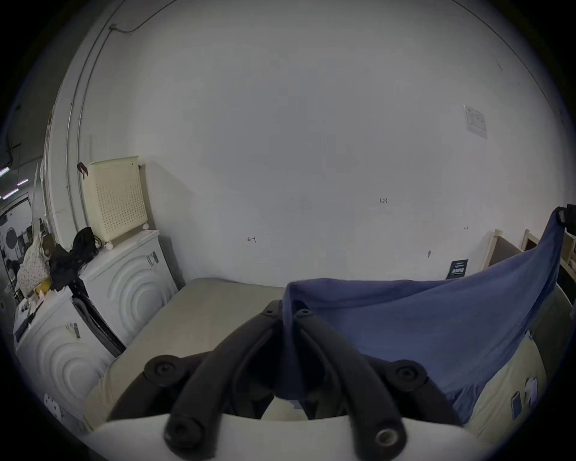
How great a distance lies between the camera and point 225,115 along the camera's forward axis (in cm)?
65.6

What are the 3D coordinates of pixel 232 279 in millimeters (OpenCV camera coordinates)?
(-344, 296, 985)

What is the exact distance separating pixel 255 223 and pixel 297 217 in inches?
8.39

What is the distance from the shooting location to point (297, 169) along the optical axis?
0.704 meters

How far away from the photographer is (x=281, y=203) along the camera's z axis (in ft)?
2.527

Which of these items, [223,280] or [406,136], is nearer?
[406,136]

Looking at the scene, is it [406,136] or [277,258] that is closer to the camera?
[406,136]

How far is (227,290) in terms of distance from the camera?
2.867 feet

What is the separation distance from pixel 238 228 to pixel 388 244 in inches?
30.12

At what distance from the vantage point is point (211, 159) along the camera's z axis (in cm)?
74.6

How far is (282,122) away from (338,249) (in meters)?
0.638

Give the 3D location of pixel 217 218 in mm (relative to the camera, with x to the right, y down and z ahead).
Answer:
(-381, -66, 859)

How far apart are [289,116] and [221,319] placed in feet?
3.100

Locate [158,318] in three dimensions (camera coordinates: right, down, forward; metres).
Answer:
(-0.650, 0.436, 0.615)

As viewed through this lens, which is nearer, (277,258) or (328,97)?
(328,97)

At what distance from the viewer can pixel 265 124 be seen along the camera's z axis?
652mm

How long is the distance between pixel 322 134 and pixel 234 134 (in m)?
0.402

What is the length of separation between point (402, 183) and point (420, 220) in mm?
213

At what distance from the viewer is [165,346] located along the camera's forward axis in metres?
0.475

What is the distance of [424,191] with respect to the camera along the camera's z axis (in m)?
0.627

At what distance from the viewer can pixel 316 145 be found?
25.77 inches
